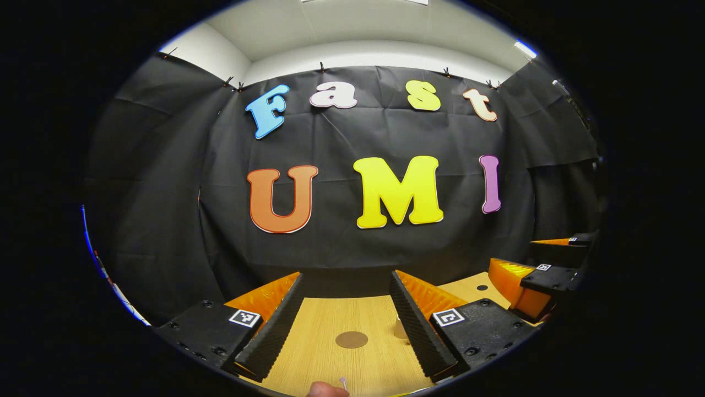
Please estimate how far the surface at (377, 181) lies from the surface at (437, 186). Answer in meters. 0.270m.
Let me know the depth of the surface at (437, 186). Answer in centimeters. 70.4cm.
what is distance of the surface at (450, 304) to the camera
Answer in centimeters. 7.7cm.
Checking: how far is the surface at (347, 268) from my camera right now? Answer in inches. 25.7in.
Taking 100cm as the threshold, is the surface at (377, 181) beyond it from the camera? Nope.
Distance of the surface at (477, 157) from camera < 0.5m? Nope.
